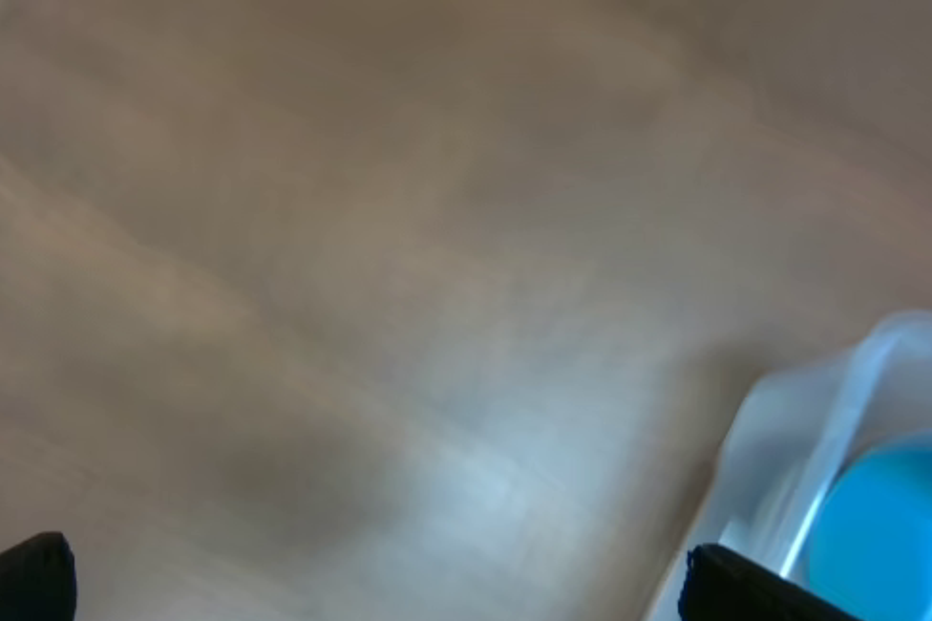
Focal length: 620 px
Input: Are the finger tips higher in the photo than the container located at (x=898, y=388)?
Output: No.
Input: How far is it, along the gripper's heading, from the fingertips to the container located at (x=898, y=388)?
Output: 255 millimetres.
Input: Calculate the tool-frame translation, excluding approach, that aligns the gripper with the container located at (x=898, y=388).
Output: Right 314 millimetres, down 116 millimetres.
